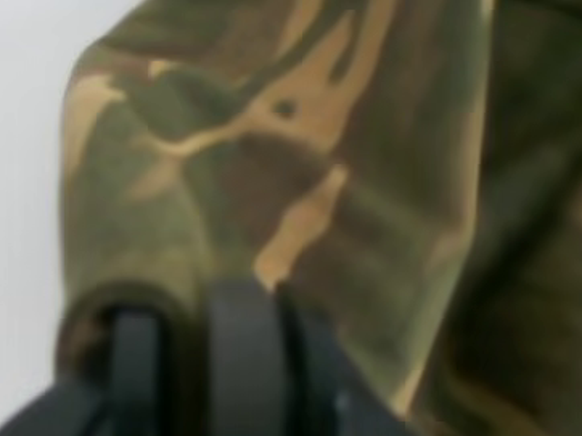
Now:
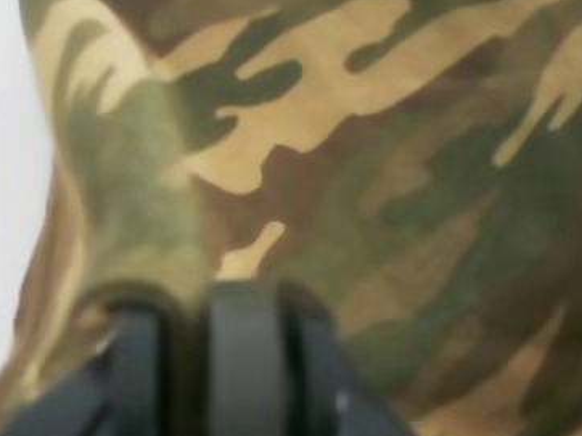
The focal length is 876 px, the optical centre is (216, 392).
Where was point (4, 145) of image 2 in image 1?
hidden
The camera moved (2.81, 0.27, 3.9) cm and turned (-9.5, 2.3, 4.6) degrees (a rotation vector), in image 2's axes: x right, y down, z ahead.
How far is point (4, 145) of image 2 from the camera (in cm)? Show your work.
Same point in image 1: hidden, so can't triangulate
Depth by eye ~ 20.4 cm
